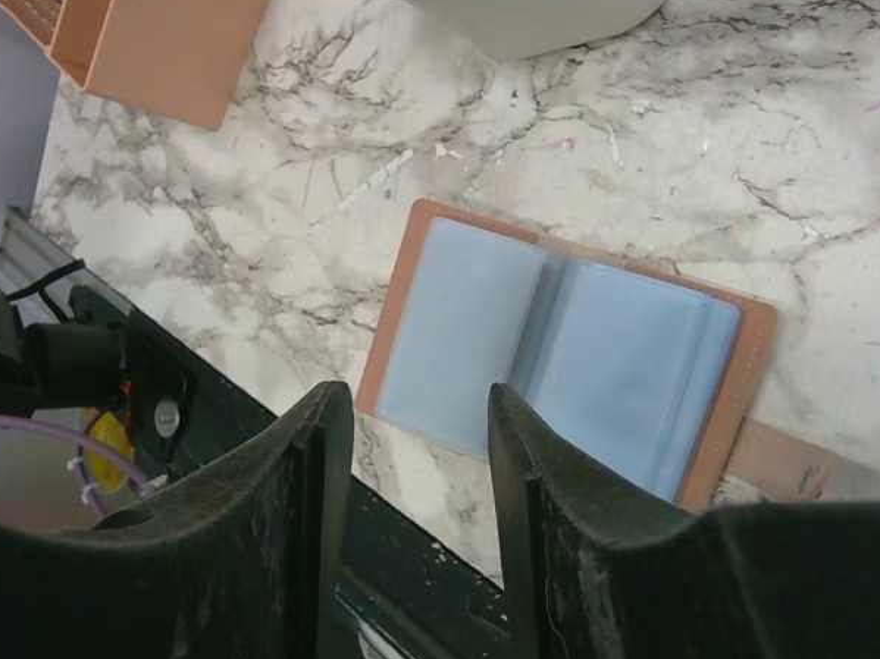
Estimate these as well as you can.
> For alignment with the tan cover at (x=758, y=443), would you move the gripper left or right? Use a full sentence.
Relative to the end effector, the tan cover at (x=758, y=443) falls on the right.
> Distance the end effector must still advance to draw even with the tan cover at (x=758, y=443)? Use a full sentence.
The approach depth from the fingertips to the tan cover at (x=758, y=443) is about 0.027 meters.
